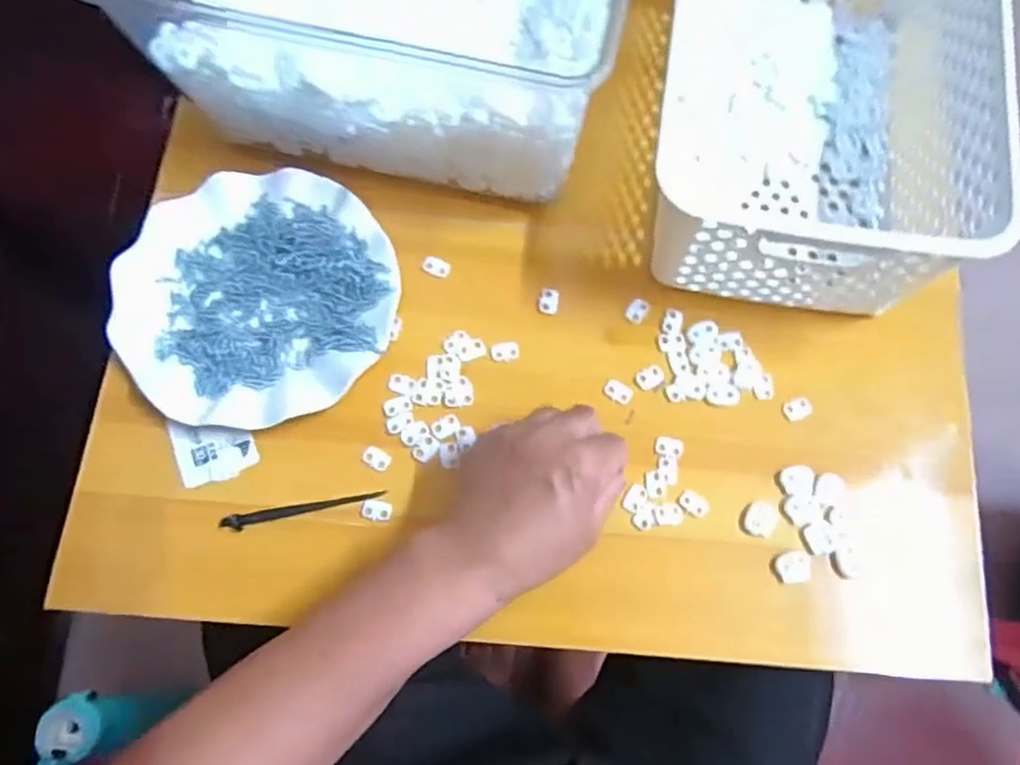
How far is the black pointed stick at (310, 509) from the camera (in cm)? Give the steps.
Edges: (218, 526), (380, 498)
Real size ≈ 10.7 cm
Size in pixels = √((380 - 218)² + (526 - 498)²) = 164 px
Focal length ≈ 640 px
Depth = focal length × real size / size in pixels = 640 × 10.7 / 164 = 41.8 cm
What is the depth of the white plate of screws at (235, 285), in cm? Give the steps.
Edges: (111, 295), (400, 295)
Real size ≈ 19.9 cm
Size in pixels = 400 - 111 = 289 px
Depth = focal length × real size / size in pixels = 640 × 19.9 / 289 = 44.1 cm
